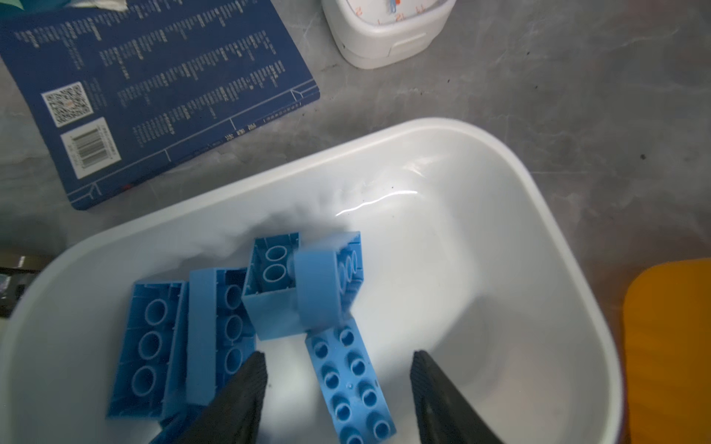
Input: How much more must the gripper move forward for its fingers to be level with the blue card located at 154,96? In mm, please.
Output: 141mm
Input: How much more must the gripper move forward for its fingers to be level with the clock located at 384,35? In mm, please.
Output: 144mm
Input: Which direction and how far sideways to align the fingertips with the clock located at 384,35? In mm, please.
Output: Right 31mm
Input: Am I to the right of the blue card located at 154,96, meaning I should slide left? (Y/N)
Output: Y
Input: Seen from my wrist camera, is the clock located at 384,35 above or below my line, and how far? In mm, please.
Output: Up 119mm
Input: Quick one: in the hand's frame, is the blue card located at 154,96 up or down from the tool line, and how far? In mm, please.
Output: Up 85mm
